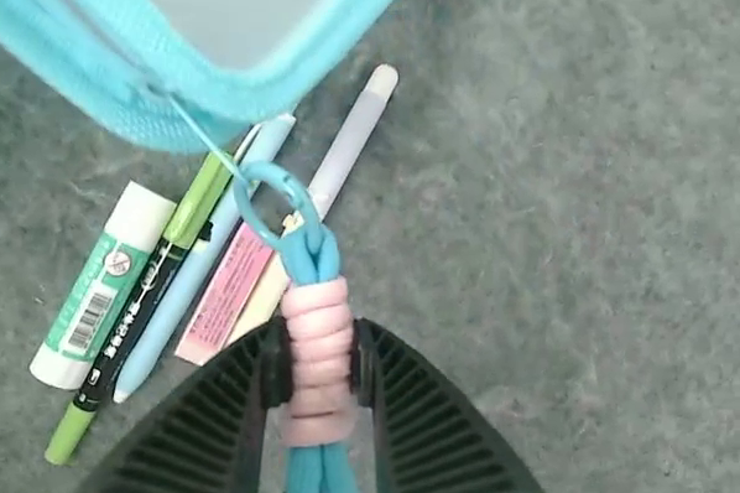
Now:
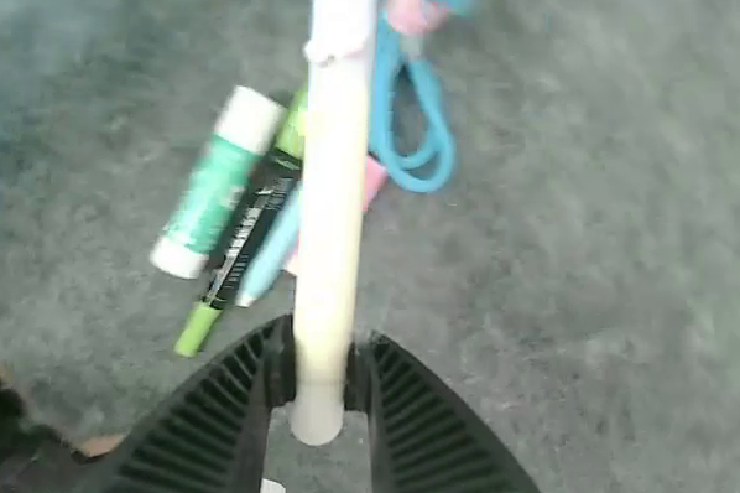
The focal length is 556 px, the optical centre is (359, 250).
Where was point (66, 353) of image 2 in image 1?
out of view
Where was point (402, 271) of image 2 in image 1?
hidden
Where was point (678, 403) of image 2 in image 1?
[572, 456]
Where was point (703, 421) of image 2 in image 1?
[597, 472]
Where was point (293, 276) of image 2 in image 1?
[173, 368]
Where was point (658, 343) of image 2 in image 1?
[546, 399]
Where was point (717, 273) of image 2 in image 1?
[592, 326]
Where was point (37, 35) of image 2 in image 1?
out of view
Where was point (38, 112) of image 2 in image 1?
out of view
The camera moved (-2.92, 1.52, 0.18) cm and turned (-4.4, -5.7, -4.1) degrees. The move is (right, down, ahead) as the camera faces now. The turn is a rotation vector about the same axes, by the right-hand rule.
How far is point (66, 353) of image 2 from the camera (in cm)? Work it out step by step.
In image 1: out of view, so can't triangulate
Estimated depth ≈ 24.9 cm
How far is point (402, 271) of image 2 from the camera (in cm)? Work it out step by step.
In image 1: hidden, so can't triangulate
Estimated depth ≈ 25.6 cm
